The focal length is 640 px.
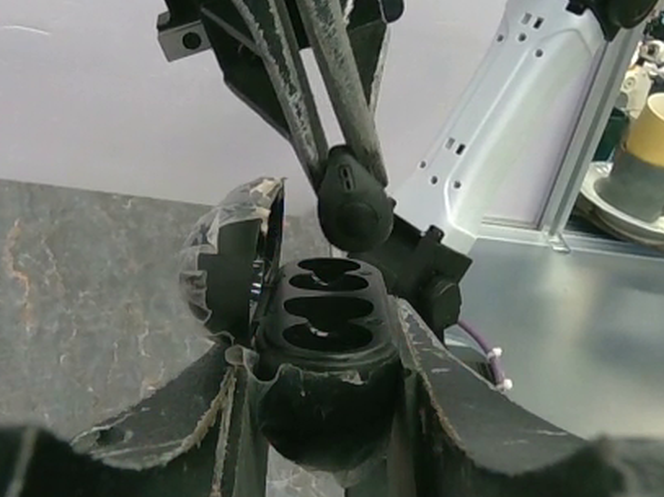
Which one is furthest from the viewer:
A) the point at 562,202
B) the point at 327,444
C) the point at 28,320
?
the point at 562,202

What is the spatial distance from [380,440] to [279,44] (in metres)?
0.087

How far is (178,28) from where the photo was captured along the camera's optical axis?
0.200 metres

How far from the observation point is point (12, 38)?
696 mm

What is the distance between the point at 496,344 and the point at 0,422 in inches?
16.98

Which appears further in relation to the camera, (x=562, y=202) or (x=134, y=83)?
(x=562, y=202)

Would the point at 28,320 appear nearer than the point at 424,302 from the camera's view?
No

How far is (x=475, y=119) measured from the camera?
46.1 cm

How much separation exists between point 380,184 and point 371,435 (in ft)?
0.200

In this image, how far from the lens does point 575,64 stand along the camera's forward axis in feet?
1.467

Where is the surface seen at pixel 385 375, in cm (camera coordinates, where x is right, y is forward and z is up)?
(0.8, 9.9, -2.0)

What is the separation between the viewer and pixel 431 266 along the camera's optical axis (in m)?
0.466

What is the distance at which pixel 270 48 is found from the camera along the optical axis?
0.140 meters

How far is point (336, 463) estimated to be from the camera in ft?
0.318

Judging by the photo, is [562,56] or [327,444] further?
[562,56]

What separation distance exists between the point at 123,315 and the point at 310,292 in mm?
486

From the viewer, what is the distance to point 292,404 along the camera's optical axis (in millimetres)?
94

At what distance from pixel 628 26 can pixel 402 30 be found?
1.035 feet

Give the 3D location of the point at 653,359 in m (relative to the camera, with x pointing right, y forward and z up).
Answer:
(0.327, 0.646, -0.113)

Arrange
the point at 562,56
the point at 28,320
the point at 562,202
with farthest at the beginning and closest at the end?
the point at 562,202, the point at 28,320, the point at 562,56

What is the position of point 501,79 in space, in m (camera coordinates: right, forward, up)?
(0.122, 0.454, 0.122)

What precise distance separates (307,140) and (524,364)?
20.48 inches

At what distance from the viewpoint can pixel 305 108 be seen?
0.139 meters
